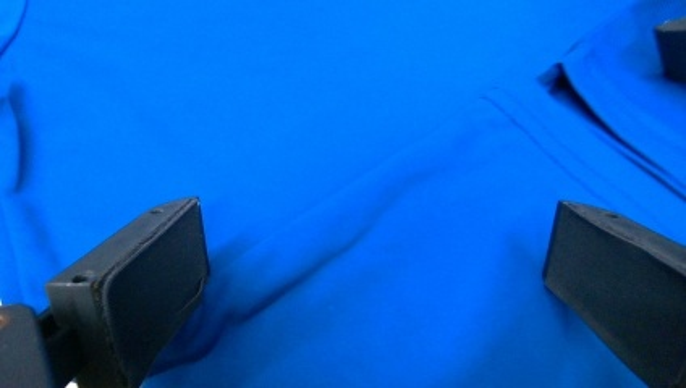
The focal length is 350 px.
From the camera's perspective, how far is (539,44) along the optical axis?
13.5 centimetres

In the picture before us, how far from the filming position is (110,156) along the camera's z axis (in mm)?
104

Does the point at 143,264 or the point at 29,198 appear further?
the point at 29,198

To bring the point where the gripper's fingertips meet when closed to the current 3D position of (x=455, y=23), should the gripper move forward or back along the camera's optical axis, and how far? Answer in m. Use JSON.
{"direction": "forward", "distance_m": 0.027}

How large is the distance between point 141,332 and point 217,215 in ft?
0.13

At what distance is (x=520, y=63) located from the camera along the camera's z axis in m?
0.13

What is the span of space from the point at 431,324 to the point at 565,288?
0.03m

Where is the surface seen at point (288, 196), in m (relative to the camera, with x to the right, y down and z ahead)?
(-0.015, 0.001, 0.098)

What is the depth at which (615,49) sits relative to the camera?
0.434 feet

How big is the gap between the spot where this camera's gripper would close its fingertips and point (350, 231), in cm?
2.4

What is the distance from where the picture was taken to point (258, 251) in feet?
0.29

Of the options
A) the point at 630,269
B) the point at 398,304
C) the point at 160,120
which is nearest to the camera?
the point at 630,269

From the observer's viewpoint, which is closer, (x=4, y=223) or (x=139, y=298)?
(x=139, y=298)

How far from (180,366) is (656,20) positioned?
200mm

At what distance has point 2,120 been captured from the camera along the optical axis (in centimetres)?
11.7

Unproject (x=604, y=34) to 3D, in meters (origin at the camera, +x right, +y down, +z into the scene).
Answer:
(0.101, -0.062, 0.135)

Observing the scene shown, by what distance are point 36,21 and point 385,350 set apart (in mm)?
178

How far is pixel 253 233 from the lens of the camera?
9.3 centimetres

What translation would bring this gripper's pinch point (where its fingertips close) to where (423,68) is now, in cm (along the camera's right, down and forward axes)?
(2.0, -5.4, 1.6)

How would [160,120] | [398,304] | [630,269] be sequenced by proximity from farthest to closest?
[160,120] → [398,304] → [630,269]

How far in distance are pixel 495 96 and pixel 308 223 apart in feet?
0.24

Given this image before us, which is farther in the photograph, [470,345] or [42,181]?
[42,181]

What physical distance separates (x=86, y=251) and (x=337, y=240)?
65mm

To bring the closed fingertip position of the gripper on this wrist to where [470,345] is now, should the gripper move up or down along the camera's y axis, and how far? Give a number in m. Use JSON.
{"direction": "down", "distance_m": 0.027}

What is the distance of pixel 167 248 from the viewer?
0.07 metres

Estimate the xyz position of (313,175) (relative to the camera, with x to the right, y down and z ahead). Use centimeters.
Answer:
(-0.9, -0.5, 10.1)

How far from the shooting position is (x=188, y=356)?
7.9 centimetres
